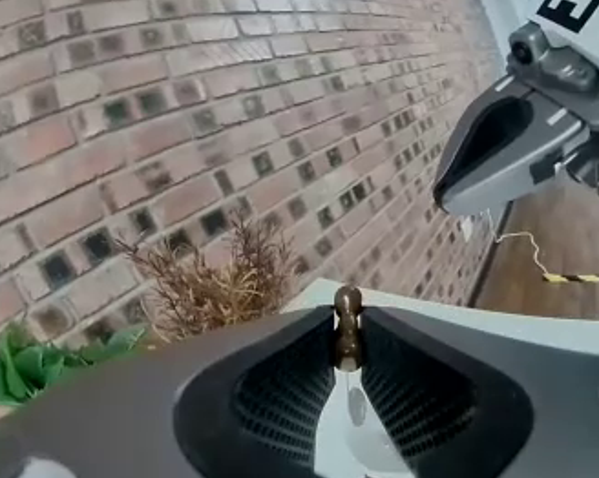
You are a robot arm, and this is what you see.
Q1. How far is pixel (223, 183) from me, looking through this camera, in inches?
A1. I'd estimate 20.2 inches.

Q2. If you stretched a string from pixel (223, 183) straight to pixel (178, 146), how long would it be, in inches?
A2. Best guess: 4.2 inches.

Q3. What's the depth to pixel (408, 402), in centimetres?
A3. That's 8.6 centimetres.

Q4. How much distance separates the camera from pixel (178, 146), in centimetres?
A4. Roughly 45.6 centimetres from the viewpoint.

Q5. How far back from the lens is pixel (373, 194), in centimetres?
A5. Pixel (373, 194) sits about 75.6 centimetres away.

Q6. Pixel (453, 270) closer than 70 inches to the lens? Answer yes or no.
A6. yes

